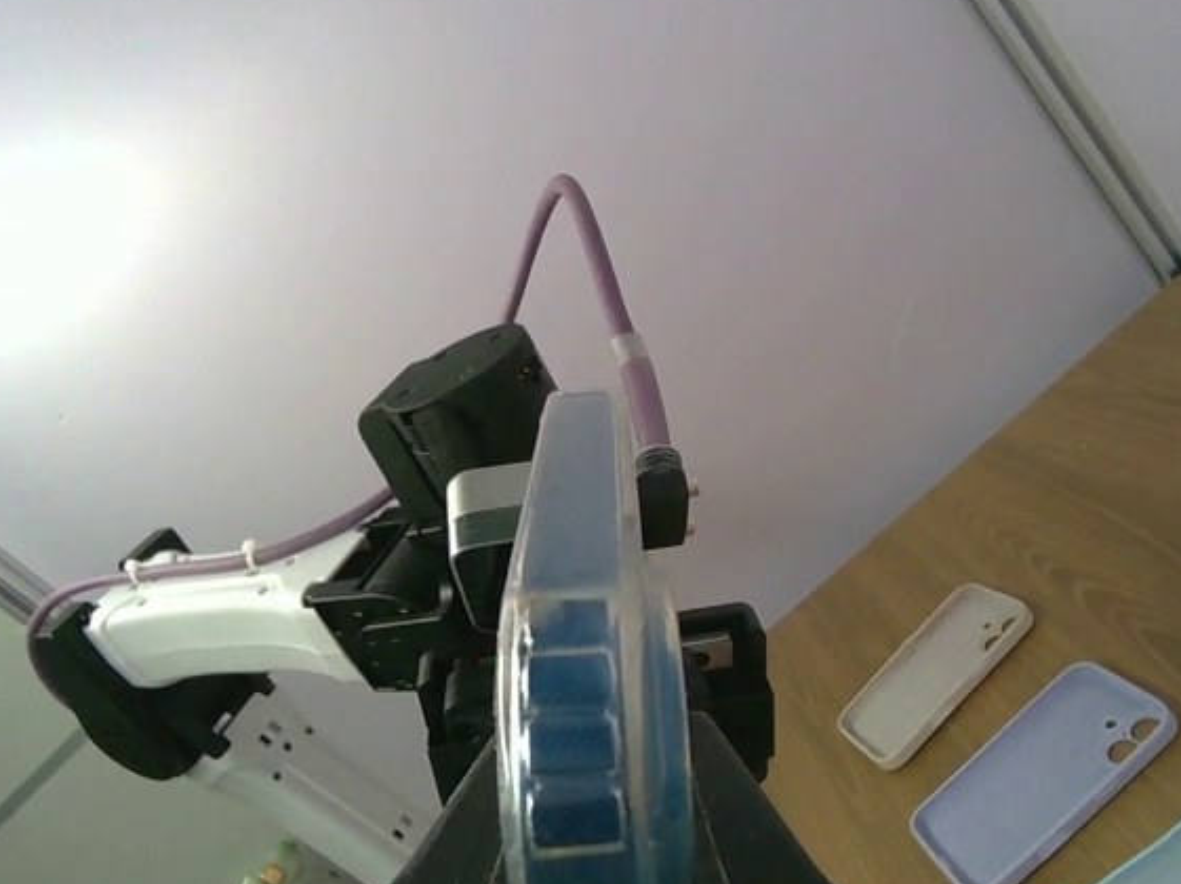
How long do you think the case at column 1053, row 767 is?
=> Approximately 15cm.
distance from camera to the case at column 1053, row 767?
=> Approximately 47cm.
